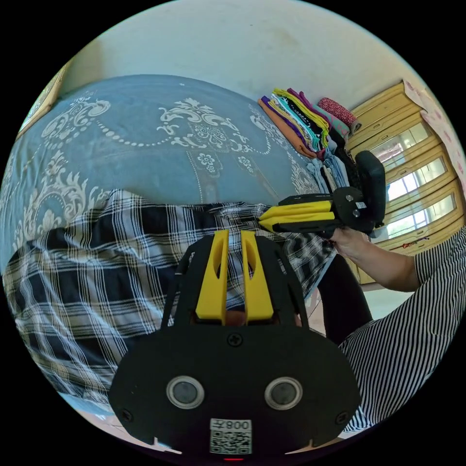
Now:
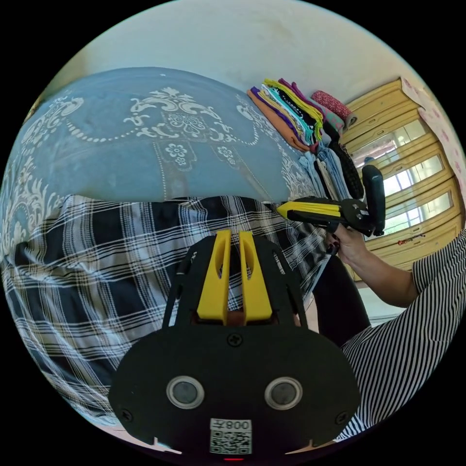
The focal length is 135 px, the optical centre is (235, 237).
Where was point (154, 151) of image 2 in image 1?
[188, 159]
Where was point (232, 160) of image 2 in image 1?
[250, 168]
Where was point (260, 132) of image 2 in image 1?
[271, 141]
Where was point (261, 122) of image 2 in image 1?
[272, 131]
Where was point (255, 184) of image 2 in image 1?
[270, 190]
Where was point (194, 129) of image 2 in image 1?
[217, 140]
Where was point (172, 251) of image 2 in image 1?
hidden
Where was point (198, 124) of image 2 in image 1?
[220, 135]
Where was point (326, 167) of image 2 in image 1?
[332, 173]
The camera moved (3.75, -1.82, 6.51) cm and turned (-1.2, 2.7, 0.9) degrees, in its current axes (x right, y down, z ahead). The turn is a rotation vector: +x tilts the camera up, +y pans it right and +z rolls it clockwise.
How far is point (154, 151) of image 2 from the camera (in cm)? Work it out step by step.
Same point in image 1: (188, 159)
Lens distortion: too large to triangulate
Estimated depth ~ 23.2 cm
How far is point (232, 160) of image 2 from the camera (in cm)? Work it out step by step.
Same point in image 1: (250, 168)
Lens distortion: too large to triangulate
Estimated depth ~ 35.6 cm
